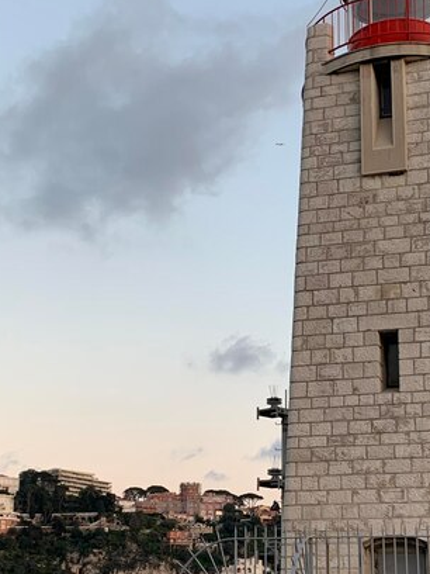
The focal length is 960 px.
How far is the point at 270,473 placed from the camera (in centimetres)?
2275

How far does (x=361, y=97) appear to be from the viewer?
1299cm

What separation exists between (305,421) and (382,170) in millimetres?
3416

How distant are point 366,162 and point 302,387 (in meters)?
3.08

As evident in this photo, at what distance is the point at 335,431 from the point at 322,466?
1.52ft

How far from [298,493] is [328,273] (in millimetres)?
2851

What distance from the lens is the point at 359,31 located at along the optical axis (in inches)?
538

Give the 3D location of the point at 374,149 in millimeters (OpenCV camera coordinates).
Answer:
(2098, -1798, 12714)

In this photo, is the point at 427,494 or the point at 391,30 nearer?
the point at 427,494

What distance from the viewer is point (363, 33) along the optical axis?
13573mm

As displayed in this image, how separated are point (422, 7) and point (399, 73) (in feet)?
4.45

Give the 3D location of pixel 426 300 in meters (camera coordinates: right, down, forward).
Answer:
(2.64, 0.16, 11.95)

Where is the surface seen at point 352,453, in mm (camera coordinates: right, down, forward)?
(1684, 2046, 11705)

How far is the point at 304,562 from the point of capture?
9111mm

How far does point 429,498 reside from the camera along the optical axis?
11214 millimetres

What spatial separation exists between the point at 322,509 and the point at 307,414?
1.21m

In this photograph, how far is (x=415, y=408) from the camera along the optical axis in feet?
38.0

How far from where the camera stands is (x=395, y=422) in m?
11.6

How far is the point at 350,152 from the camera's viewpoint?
509 inches
